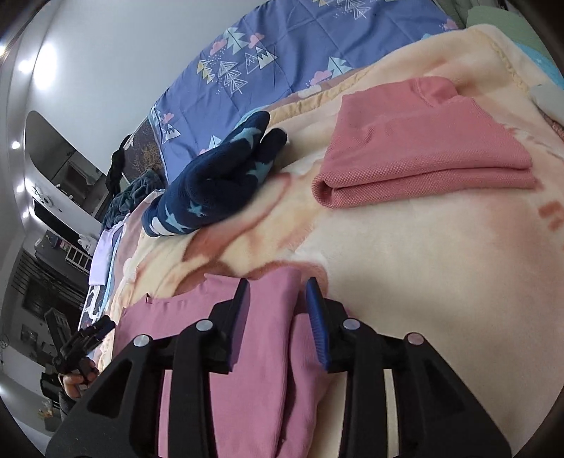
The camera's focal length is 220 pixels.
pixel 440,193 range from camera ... 121 mm
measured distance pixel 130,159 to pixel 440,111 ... 1546 mm
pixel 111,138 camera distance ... 1175 mm
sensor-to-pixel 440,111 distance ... 133 mm
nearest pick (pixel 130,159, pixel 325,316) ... pixel 325,316
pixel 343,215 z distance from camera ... 168 mm
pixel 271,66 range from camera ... 656 mm
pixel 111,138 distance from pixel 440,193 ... 1873 mm
